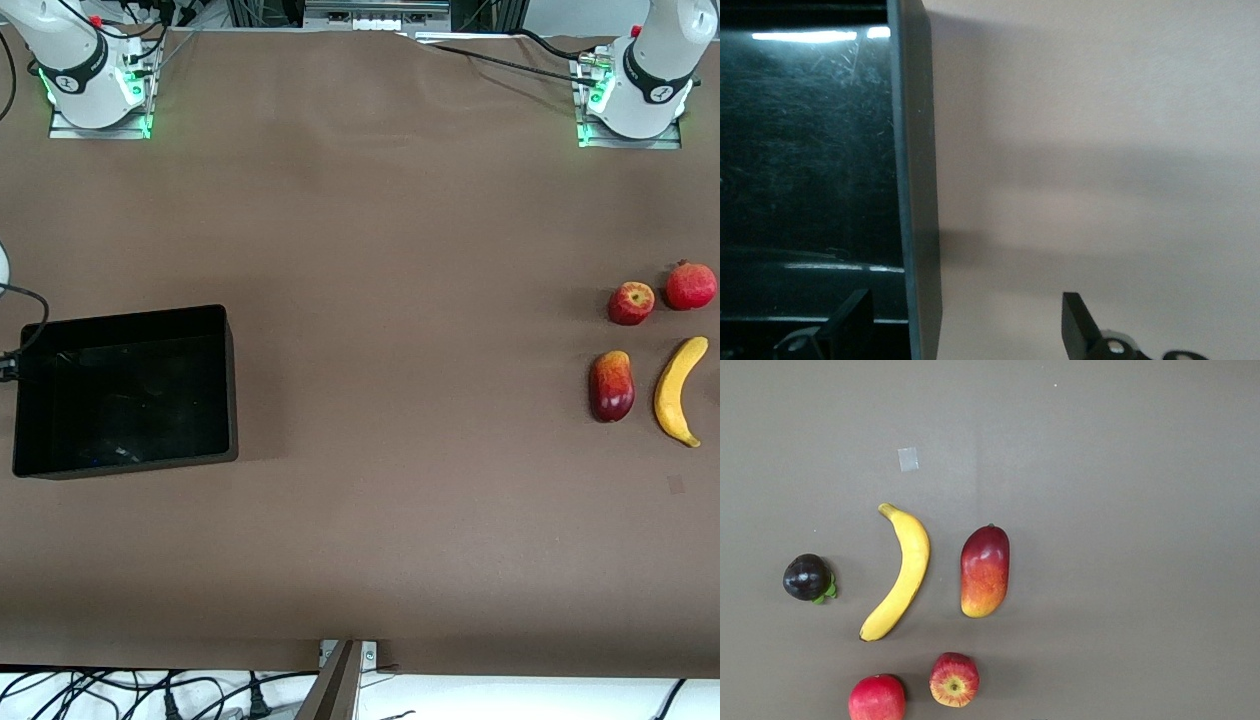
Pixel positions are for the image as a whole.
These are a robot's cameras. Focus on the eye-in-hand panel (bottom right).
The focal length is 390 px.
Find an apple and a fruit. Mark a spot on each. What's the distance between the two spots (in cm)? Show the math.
Apple: at (954, 681), depth ~ 50.4 cm
Fruit: at (878, 705), depth ~ 50.6 cm
Difference across the image ~ 10.4 cm
Depth difference = 50.6 - 50.4 = 0.2 cm
Straight-line distance = sqrt(difference across the image**2 + depth difference**2) = sqrt(10.4**2 + 0.2**2) = 10.4 cm
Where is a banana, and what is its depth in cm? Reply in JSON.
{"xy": [900, 575], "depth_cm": 51.4}
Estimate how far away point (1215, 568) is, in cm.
52.8
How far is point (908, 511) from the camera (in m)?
0.535
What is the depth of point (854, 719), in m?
0.512
